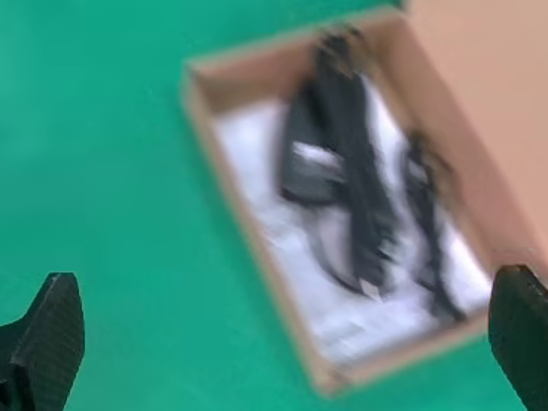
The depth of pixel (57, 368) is 4.9 inches.
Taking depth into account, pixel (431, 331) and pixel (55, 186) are 11.2 inches apart.
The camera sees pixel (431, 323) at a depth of 18.2 inches.
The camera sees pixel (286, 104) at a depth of 19.8 inches.
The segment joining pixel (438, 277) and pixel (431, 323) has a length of 1.4 inches.
